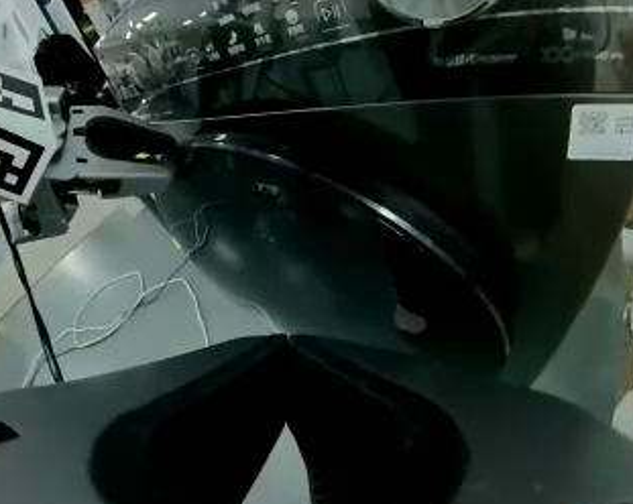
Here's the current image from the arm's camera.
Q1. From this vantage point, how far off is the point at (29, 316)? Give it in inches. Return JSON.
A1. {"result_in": 53.8}

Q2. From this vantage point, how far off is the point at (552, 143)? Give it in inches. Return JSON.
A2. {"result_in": 5.3}

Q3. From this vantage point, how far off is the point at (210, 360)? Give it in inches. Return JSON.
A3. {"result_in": 3.6}

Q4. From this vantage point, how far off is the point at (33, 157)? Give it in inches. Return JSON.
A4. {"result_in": 6.2}

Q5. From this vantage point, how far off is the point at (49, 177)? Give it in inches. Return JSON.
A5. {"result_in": 7.2}

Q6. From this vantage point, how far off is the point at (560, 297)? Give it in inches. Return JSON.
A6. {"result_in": 8.7}

